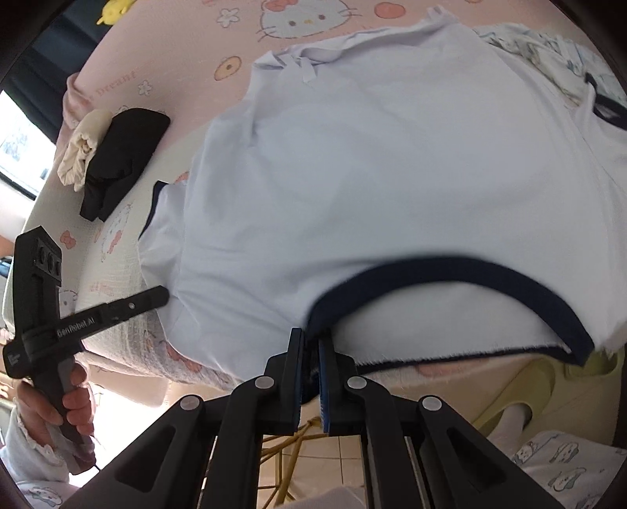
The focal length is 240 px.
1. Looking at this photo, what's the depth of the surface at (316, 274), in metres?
Approx. 0.126m.
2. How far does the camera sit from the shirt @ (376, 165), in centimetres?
Approx. 13.0cm.
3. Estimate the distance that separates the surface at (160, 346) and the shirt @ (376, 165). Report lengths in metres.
Approx. 0.222m.
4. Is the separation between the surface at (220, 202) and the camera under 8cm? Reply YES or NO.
NO.
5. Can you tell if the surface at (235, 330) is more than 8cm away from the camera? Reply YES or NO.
YES.
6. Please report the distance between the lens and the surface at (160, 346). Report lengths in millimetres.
Approx. 176mm.
